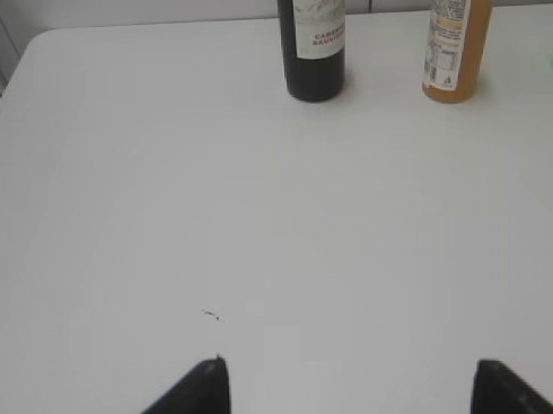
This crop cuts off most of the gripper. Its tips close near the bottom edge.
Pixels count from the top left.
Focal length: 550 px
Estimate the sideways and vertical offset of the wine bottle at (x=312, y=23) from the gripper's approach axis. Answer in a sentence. Go 2.9 cm to the left and 9.2 cm up.
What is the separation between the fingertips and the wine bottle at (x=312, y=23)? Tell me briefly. approx 43.2 cm
